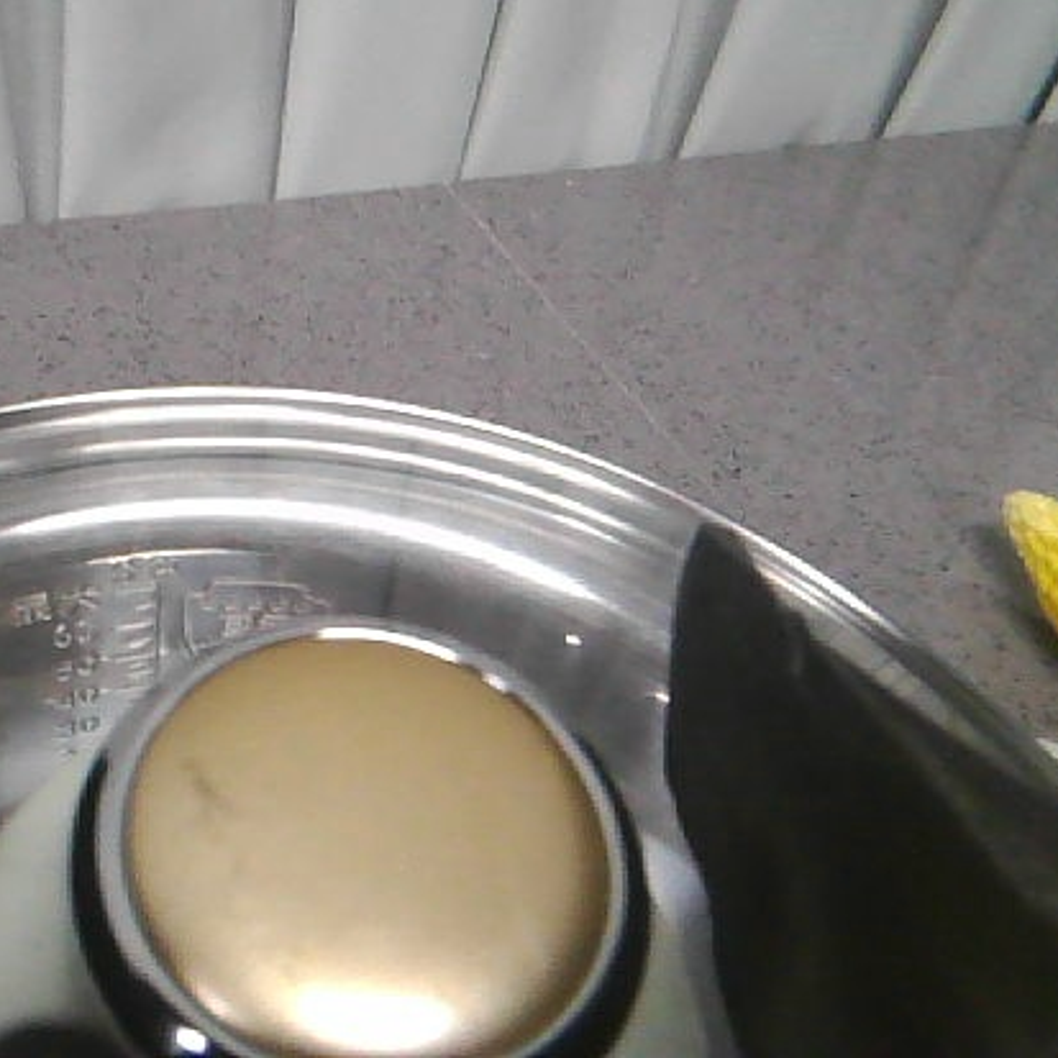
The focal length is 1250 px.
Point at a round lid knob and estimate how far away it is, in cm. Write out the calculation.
Position in the image: (372, 864)
Edge pixels: (126, 846), (613, 846)
Size in the image = 613 − 126 = 487 px
True size ≈ 3.8 cm
Distance = focal length × true size ÷ size in the image = 1250 × 3.8 ÷ 487 = 9.8 cm
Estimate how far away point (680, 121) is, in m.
0.630
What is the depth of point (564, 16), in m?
0.556
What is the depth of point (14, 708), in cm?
21.1
